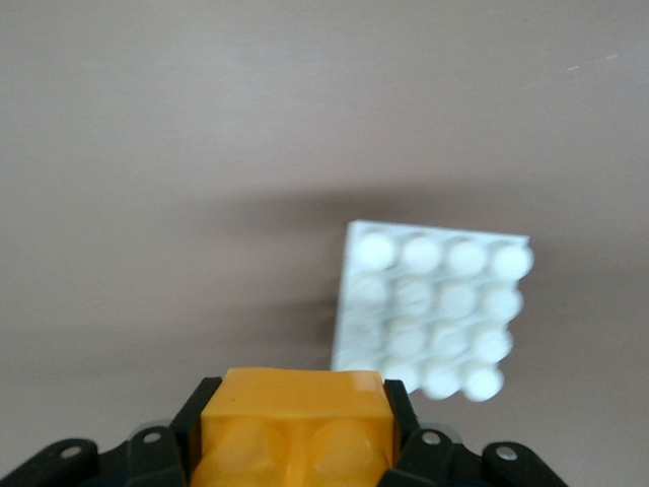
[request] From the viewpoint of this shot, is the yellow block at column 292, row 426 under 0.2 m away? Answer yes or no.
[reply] Yes
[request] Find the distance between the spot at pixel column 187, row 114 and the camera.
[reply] Depth: 25.3 cm.
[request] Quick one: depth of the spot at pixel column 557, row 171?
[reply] 27.8 cm, roughly.
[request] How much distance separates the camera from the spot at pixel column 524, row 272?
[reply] Roughly 27.7 cm from the viewpoint.
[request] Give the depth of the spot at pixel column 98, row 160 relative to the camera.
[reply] Roughly 25.7 cm from the viewpoint.
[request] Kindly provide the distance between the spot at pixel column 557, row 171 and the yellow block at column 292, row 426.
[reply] 26.0 cm
